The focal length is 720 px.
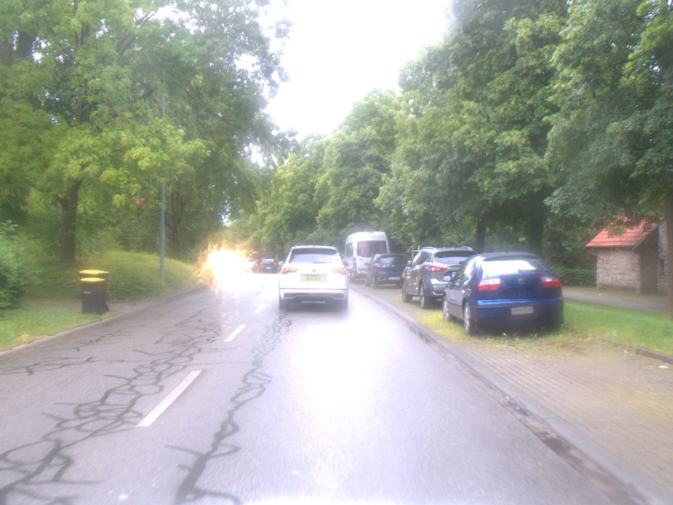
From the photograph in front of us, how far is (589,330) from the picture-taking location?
12428 millimetres

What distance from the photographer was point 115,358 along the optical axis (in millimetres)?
10633

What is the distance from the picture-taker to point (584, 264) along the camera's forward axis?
47906 millimetres

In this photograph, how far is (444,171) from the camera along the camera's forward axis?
2740cm

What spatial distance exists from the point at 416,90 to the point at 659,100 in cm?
2086

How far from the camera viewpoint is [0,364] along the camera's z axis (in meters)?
10.5

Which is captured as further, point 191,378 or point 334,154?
point 334,154

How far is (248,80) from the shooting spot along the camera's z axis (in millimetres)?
22658

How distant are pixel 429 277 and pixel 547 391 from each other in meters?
11.5

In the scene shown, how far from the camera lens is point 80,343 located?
1262 centimetres

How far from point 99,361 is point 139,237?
38.4 meters

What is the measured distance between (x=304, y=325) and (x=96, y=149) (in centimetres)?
896

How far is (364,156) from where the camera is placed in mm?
59829

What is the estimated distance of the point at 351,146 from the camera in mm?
60212

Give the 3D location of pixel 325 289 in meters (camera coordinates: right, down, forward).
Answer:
(-0.28, 0.88, 17.83)

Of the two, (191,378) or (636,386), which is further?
(191,378)

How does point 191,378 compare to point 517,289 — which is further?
point 517,289

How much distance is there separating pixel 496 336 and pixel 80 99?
722 inches

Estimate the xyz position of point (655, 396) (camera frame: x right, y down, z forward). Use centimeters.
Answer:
(322, 138, 728)

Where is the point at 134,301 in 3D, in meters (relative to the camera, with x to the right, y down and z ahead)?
(-6.52, 1.51, 23.37)

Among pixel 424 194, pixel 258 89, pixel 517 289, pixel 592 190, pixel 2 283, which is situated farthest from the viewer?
pixel 424 194

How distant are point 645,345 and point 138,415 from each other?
7282mm

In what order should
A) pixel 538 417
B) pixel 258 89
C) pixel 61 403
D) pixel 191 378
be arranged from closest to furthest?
1. pixel 538 417
2. pixel 61 403
3. pixel 191 378
4. pixel 258 89
